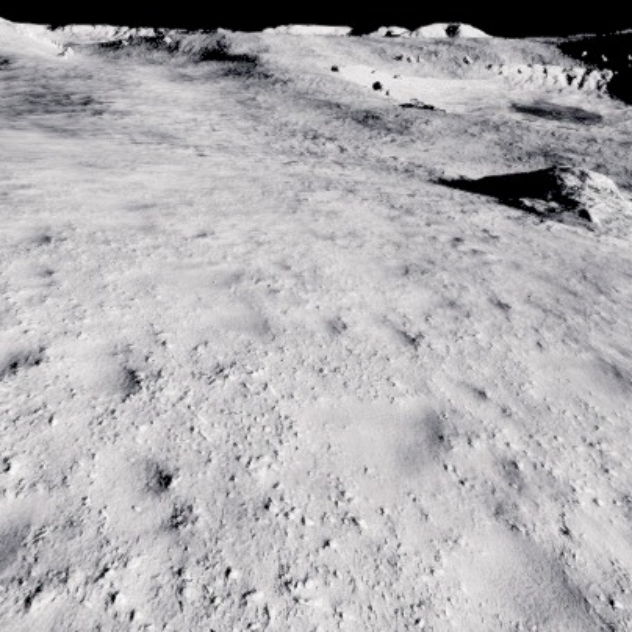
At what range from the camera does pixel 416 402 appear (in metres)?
5.96

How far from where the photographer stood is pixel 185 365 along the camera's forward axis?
5.39m

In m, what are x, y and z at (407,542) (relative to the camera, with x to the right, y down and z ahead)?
(0.65, 1.68, 4.04)

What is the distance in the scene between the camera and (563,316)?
10295 millimetres

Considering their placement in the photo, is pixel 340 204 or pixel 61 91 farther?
pixel 61 91

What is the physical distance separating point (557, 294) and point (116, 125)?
1116 inches

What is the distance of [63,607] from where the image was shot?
2798 millimetres

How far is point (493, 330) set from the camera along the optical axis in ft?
28.6

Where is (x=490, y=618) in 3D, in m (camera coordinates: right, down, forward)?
(1.11, 1.98, 3.66)

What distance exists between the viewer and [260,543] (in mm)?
3609

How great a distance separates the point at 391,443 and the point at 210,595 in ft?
8.01

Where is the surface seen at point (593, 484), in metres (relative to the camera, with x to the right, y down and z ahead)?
(2.63, 1.60, 5.43)

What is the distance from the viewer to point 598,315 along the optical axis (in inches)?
430

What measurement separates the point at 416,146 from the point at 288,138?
1428 cm

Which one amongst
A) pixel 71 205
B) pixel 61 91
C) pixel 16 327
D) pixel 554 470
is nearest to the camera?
pixel 16 327

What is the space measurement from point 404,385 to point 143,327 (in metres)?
3.21

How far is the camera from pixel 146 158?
17.0 m

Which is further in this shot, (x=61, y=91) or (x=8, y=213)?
(x=61, y=91)

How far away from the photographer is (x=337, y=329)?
23.8 ft

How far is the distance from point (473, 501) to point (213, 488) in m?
2.27

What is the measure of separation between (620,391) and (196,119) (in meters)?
45.2

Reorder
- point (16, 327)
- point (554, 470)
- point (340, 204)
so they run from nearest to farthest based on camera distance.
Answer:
1. point (16, 327)
2. point (554, 470)
3. point (340, 204)

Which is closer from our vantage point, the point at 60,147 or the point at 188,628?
the point at 188,628
